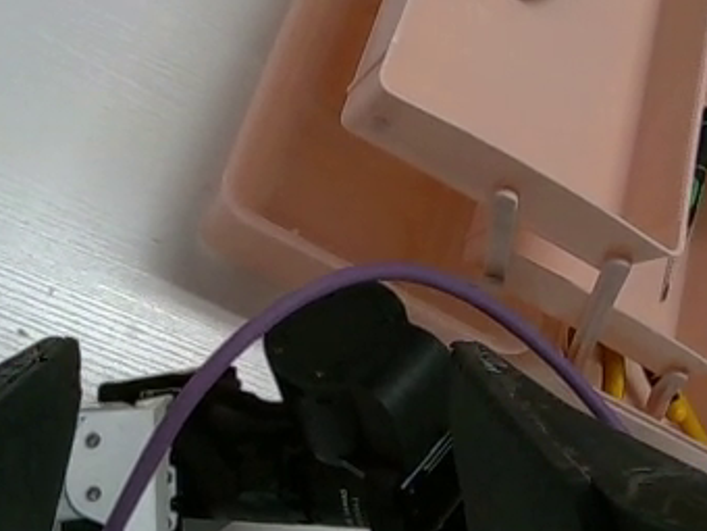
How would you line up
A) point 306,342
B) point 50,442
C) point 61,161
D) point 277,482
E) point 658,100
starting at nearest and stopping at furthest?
point 50,442, point 306,342, point 277,482, point 658,100, point 61,161

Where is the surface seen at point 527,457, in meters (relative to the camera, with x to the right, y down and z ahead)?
(0.021, 0.023, 0.100)

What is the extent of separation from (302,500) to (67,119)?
294mm

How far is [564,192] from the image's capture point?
374mm

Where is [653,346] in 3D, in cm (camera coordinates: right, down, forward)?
(17.3, 4.7, 48.6)

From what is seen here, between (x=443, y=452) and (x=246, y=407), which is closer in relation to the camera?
(x=443, y=452)

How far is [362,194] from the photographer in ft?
1.960

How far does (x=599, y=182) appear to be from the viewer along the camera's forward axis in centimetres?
43.4

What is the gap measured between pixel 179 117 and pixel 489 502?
0.467 meters

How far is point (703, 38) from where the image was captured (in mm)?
451

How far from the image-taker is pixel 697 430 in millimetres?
586

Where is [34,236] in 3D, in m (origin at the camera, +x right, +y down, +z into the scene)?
(-0.194, -0.018, 0.481)

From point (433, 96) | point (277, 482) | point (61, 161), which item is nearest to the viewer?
point (277, 482)

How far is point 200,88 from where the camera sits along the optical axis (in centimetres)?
55.6

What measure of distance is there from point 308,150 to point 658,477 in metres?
0.514

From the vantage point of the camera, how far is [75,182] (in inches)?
19.71

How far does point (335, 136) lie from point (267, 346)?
0.313 metres

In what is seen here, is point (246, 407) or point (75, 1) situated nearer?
point (246, 407)

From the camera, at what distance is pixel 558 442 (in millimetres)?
96

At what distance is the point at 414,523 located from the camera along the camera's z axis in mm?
315

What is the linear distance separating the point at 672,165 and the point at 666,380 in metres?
0.151

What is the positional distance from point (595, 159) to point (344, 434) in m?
0.218

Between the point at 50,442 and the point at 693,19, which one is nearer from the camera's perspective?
the point at 50,442
